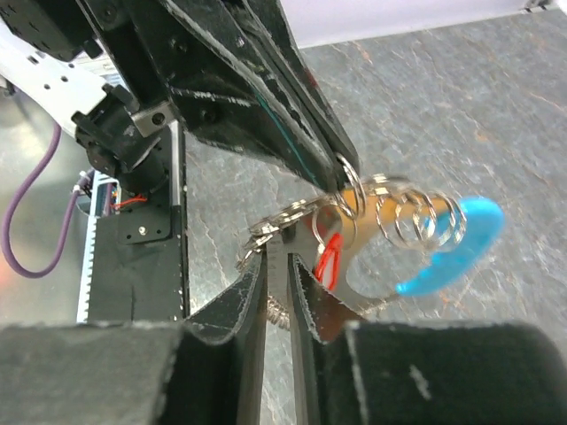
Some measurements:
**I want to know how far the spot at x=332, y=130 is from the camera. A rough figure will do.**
around 0.11 m

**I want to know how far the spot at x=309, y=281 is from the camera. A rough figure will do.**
around 0.11 m

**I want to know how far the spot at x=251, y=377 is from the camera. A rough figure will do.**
around 0.08 m

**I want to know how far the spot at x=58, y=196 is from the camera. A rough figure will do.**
around 0.50 m

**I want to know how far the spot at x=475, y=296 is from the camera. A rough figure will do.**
around 0.40 m

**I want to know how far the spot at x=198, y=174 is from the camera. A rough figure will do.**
around 0.51 m

